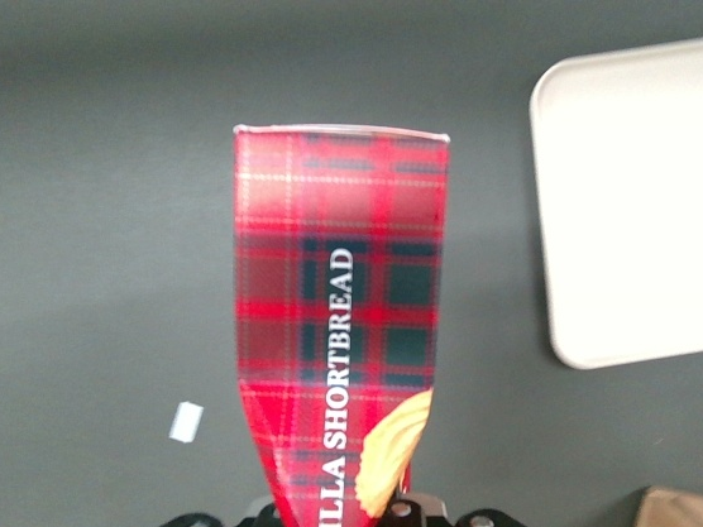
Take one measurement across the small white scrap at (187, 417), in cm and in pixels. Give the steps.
Real size ≈ 4.0 cm
Edges: (179, 442), (192, 403)
Apparent size = sqrt((192 - 179)^2 + (442 - 403)^2) = 41 px
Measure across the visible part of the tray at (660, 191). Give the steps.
Real size ≈ 27.2 cm
Edges: (655, 46), (683, 354)
Apparent size = sqrt((683 - 655)^2 + (354 - 46)^2) = 309 px
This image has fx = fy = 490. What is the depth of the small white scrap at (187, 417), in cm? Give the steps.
Depth = focal length * real size / apparent size = 490 * 4.0 / 41 = 47.8 cm
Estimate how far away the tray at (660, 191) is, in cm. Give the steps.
Depth = focal length * real size / apparent size = 490 * 27.2 / 309 = 43.1 cm
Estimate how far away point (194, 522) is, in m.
0.11
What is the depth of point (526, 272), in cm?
43.9
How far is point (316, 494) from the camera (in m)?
0.10
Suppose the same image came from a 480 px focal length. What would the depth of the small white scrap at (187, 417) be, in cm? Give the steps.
Depth = focal length * real size / apparent size = 480 * 4.0 / 41 = 46.8 cm
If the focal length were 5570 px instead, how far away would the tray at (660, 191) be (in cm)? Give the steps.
Depth = focal length * real size / apparent size = 5570 * 27.2 / 309 = 490.3 cm
